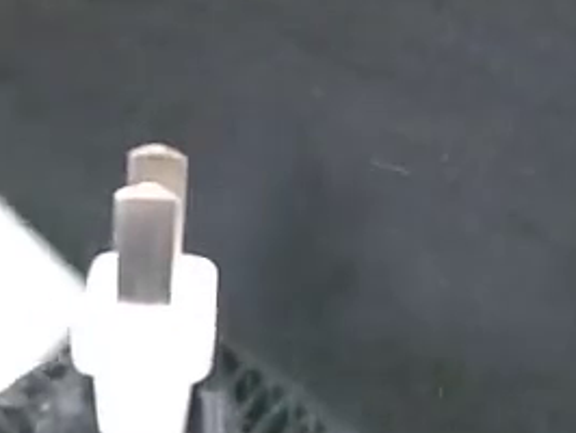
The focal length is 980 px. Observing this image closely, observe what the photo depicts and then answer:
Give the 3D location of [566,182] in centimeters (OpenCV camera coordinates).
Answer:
(4.3, -0.5, 15.7)

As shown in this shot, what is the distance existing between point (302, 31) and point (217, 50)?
0.043 ft

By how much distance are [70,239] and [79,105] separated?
20 mm

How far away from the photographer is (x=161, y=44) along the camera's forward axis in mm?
146

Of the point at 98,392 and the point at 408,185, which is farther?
the point at 408,185

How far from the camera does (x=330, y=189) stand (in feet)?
0.495

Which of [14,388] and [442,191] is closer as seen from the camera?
[14,388]

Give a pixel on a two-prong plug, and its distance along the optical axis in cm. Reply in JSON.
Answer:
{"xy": [146, 319], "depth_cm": 10.8}

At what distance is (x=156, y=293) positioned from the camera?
0.108 metres

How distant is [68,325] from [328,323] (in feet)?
0.139

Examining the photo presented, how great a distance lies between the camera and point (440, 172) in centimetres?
15.4

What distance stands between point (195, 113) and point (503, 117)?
1.87 inches

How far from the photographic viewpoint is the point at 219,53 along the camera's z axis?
0.483ft

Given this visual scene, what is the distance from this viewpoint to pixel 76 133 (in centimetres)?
14.4

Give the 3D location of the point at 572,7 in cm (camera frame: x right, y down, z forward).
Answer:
(4.3, -3.2, 15.6)

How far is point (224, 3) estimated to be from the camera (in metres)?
0.147

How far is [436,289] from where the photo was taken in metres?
0.154
